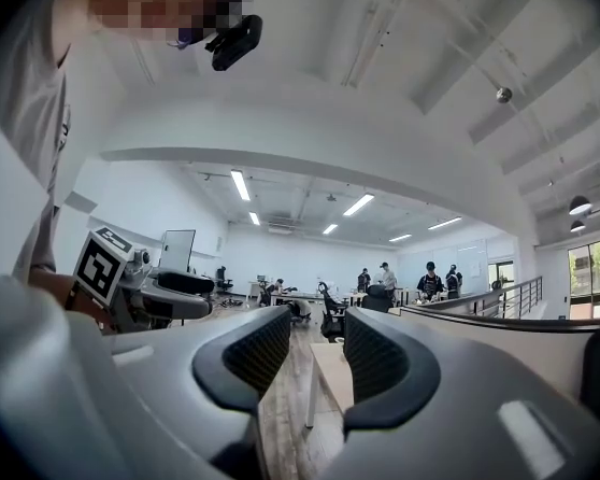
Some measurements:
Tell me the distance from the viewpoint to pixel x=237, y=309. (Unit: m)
That's 4.55 metres.
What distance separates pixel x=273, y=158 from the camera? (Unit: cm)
I'd say 126 centimetres.
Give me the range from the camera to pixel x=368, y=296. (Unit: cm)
213 centimetres from the camera.
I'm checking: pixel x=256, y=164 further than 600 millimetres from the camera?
yes
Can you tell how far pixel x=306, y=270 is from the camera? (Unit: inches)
That's 221 inches.
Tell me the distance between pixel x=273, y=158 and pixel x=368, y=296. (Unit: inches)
Estimated: 83 inches.
